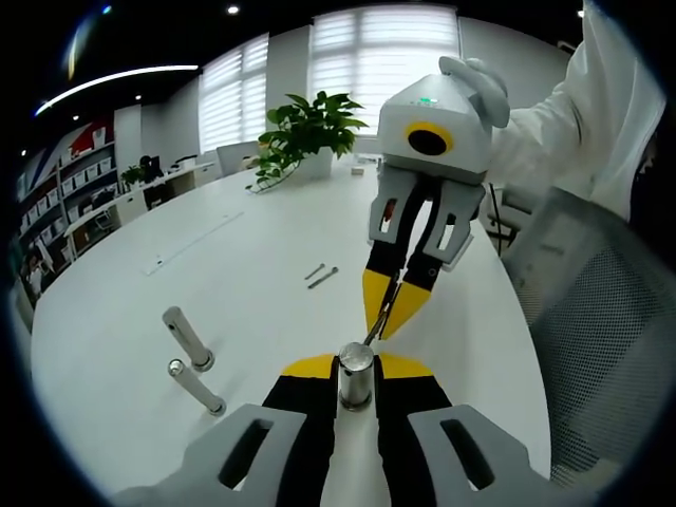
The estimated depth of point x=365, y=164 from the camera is 1224 millimeters.
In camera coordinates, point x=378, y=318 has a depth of 153 millimeters.
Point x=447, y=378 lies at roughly 161 millimeters from the camera.
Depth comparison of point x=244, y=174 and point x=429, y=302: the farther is point x=244, y=174.
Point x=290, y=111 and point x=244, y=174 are 540 millimeters apart.
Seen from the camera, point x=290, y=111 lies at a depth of 681 millimeters.
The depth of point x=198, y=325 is 202 millimeters.
